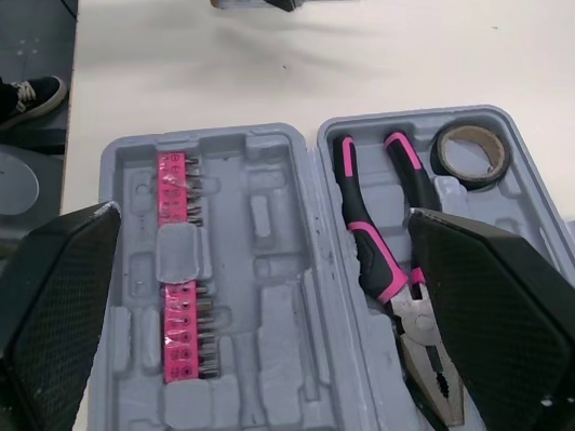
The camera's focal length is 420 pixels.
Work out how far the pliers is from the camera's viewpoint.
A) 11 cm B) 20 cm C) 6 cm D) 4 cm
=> B) 20 cm
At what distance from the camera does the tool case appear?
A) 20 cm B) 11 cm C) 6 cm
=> A) 20 cm
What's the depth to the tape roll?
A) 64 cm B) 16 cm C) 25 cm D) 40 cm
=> C) 25 cm
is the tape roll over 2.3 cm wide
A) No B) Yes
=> B) Yes
